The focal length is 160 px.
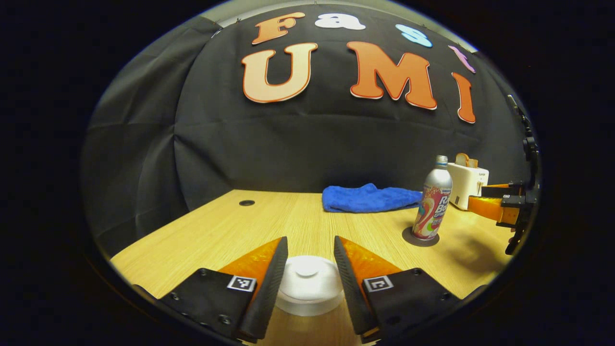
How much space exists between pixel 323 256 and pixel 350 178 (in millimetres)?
372

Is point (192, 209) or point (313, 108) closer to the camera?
point (313, 108)

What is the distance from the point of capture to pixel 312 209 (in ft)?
1.500

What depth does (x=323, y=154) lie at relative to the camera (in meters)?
0.535

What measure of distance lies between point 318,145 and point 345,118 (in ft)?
0.472

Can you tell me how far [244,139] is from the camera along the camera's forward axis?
20.87 inches

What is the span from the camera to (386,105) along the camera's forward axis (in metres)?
0.431

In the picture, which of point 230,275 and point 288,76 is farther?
point 288,76

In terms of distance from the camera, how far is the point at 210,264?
0.179m

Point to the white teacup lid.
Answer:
(307, 274)

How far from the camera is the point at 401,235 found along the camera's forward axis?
27.7 centimetres

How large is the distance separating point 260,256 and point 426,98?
2.180ft

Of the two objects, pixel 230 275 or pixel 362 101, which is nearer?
pixel 230 275

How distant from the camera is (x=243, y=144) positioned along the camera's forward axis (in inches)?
21.11

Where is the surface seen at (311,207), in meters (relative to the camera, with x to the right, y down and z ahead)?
(0.008, 0.114, 0.477)

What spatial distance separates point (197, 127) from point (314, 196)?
0.581 m

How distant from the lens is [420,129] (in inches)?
16.79

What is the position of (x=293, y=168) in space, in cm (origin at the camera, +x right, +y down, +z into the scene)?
(-5.6, -2.9, 56.7)
